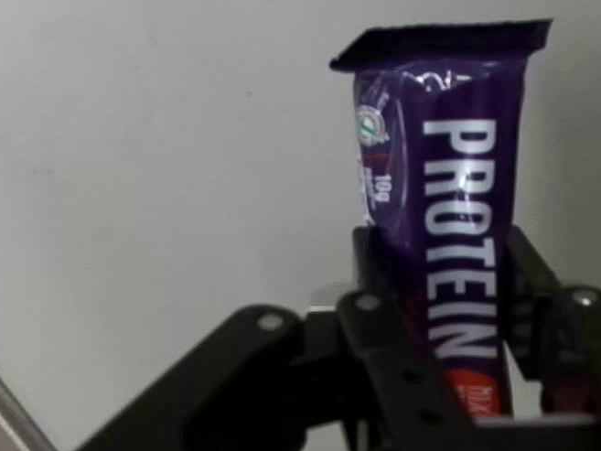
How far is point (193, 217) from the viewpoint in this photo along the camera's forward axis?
0.245 metres

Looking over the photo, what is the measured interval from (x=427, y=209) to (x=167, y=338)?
0.149 meters

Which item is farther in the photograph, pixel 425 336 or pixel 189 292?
pixel 189 292

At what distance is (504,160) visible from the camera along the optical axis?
0.141 metres

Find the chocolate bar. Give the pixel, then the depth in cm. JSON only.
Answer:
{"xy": [454, 177], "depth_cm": 14.2}

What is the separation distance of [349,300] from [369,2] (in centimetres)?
12.4

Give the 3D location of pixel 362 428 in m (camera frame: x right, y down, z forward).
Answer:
(0.010, 0.033, 0.109)

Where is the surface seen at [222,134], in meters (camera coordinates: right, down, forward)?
(-0.027, -0.032, 0.234)

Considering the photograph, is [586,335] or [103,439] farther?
[586,335]

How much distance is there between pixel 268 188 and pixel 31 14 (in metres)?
0.097

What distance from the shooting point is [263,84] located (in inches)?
8.95

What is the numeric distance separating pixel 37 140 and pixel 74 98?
0.068 ft

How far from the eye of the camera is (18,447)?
27.9 cm

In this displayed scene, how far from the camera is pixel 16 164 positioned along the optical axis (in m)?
0.239

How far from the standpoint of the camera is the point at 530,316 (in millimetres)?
139

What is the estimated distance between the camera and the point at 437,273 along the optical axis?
14.9cm

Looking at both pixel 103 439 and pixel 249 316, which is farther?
pixel 249 316

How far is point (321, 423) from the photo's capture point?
12.6 cm
